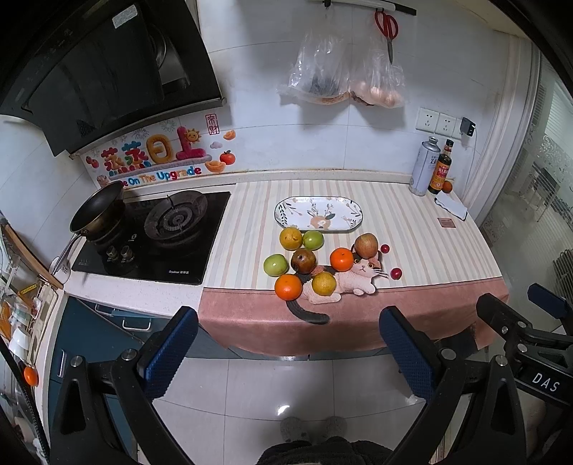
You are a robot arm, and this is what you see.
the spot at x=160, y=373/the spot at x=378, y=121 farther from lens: the spot at x=378, y=121
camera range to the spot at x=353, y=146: 72.9 centimetres
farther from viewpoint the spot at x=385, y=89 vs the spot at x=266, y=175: the spot at x=266, y=175
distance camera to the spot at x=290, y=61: 49.5 centimetres
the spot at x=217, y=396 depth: 97.1 centimetres
